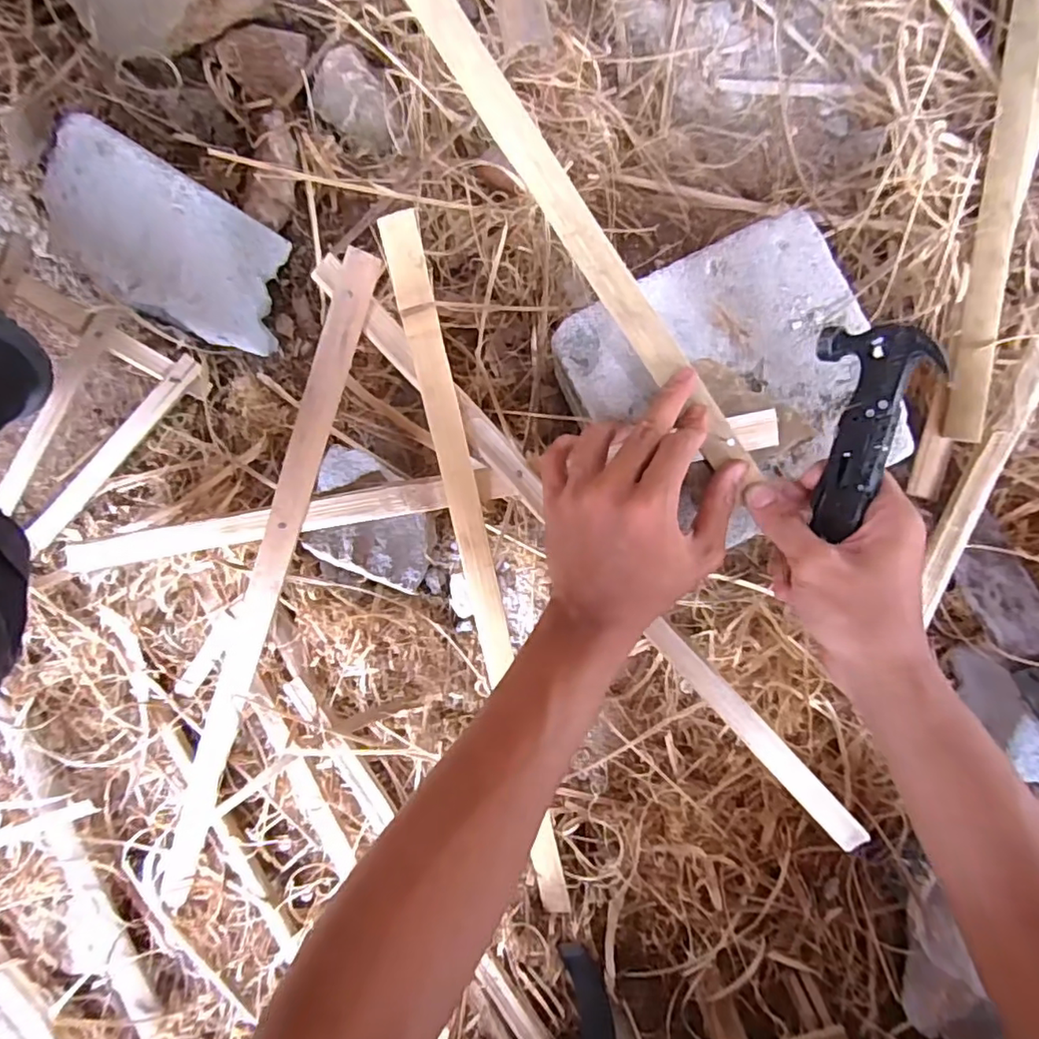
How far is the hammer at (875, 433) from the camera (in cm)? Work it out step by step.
Edges: (841, 328), (833, 544)
Actual size across the line of sight ≈ 12.8 cm
Size in the image = √((841 − 833)² + (544 − 328)²) = 216 px
Focal length ≈ 590 px
Depth = focal length × actual size ÷ size in the image = 590 × 12.8 ÷ 216 = 35.0 cm
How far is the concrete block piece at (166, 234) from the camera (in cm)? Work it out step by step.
Edges: (41, 189), (277, 342)
Actual size across the line of sight ≈ 21.2 cm
Size in the image = √((277 − 41)² + (342 − 189)²) = 281 px
Depth = focal length × actual size ÷ size in the image = 590 × 21.2 ÷ 281 = 44.5 cm
